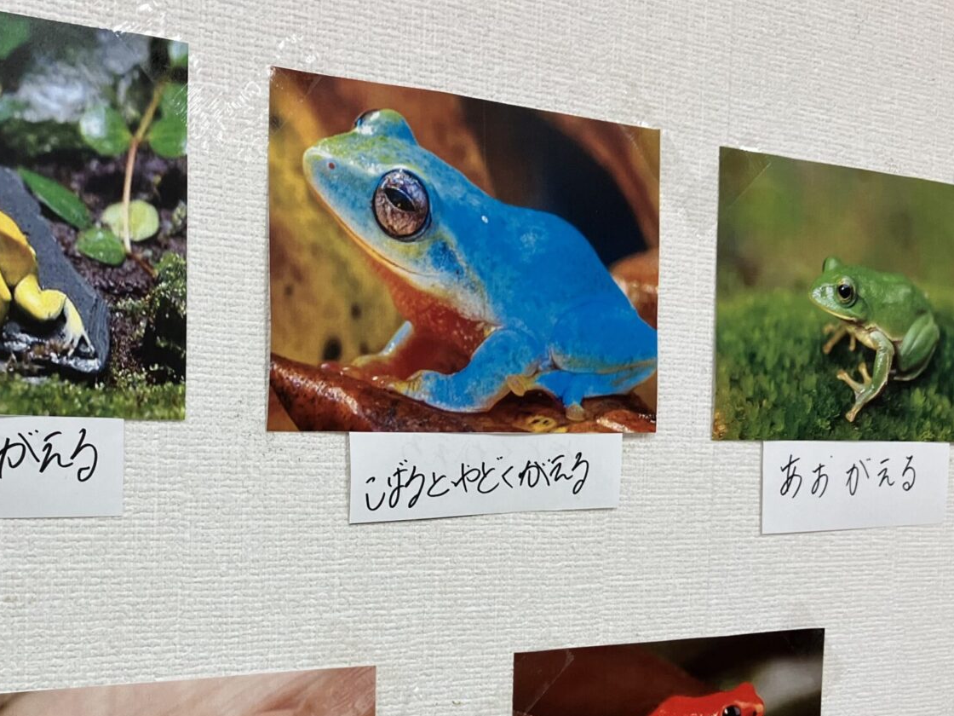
- i need the depth for the photograph of blue frog at column 456, row 263
Measure in m.
= 0.412
- i need the depth for the surface at column 286, row 147
Measure in m.
= 0.389
- i need the depth for the surface at column 47, row 517
Measure in m.
= 0.367
- i need the depth for the surface at column 165, row 326
Measure in m.
= 0.376
- i need the depth for the surface at column 106, row 457
Measure in m.
= 0.371
- dist the surface at column 286, row 147 to the photograph of blue frog at column 456, row 263? Measure in m.
= 0.066
